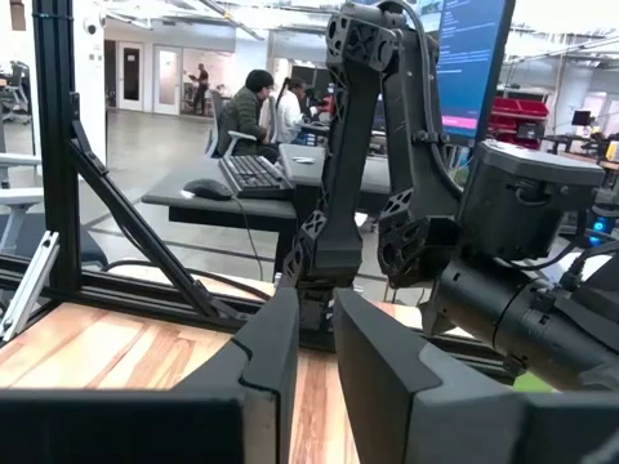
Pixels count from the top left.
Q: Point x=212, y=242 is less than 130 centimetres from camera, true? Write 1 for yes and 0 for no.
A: 0
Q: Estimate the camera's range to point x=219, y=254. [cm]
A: Around 274.3 centimetres.
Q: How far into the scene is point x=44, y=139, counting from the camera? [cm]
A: I'd say 50.4 centimetres.
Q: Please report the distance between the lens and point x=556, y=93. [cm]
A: That's 502.7 centimetres.
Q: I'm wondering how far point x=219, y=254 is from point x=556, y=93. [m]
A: Roughly 4.477 metres.
